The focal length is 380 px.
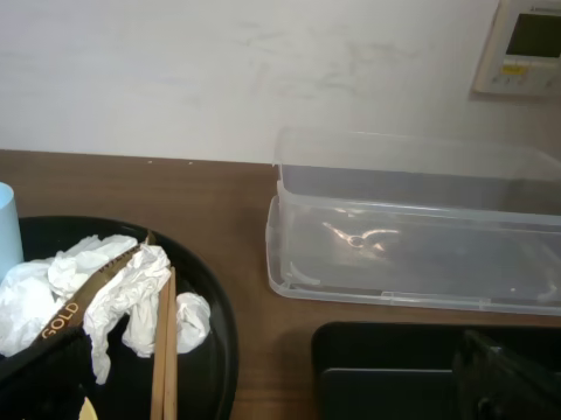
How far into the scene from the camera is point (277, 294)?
36.0 cm

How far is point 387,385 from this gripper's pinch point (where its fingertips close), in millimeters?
222

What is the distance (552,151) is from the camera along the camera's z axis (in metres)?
0.674

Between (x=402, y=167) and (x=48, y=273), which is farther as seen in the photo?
(x=402, y=167)

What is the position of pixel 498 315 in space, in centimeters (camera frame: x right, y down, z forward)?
(20.5, 10.0, 36.1)

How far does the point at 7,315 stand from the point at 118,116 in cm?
38.1

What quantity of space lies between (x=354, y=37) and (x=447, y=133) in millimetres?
228

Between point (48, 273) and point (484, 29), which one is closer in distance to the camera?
point (48, 273)

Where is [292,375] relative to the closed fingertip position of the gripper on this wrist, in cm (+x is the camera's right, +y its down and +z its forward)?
(1.2, 8.9, 18.9)

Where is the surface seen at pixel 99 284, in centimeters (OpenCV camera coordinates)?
(-14.6, 6.0, 30.1)

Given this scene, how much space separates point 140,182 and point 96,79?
0.172m

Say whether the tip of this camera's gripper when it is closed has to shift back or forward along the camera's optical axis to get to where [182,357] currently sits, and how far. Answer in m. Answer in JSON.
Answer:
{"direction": "forward", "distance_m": 0.188}

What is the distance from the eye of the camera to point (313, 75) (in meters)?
0.576

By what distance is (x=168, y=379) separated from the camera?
9.68 inches

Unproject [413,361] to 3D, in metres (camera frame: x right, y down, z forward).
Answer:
(0.100, 0.114, 0.288)

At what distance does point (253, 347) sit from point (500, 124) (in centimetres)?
57.5

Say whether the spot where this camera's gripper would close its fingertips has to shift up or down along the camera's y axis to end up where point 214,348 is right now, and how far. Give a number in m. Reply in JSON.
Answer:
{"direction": "down", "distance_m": 0.072}

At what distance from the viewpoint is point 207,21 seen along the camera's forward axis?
0.528m

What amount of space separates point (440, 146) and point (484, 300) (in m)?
0.190

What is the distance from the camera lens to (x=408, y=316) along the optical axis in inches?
13.71

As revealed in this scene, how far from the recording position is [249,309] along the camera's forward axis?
34.0 cm

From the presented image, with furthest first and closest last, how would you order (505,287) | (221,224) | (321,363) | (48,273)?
(221,224) > (505,287) > (48,273) > (321,363)

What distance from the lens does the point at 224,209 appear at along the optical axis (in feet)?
1.615

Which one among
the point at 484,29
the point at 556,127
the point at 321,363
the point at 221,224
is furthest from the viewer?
the point at 556,127

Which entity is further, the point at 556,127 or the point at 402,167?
the point at 556,127

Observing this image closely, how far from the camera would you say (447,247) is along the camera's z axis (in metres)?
0.335

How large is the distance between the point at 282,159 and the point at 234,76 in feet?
0.772
